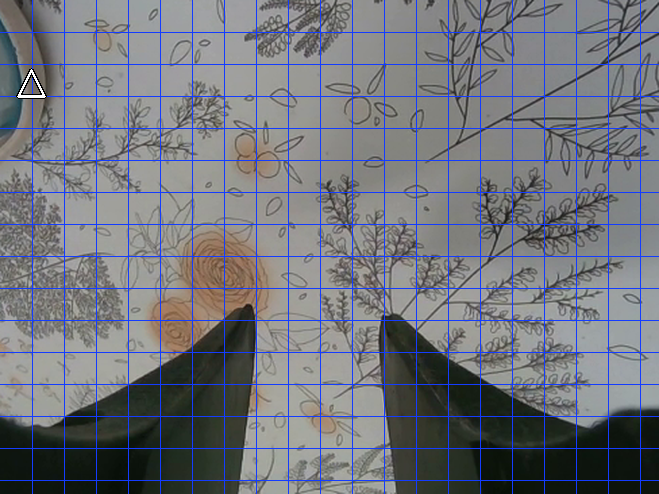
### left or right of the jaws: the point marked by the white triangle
left

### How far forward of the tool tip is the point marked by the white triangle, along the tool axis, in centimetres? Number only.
8.3

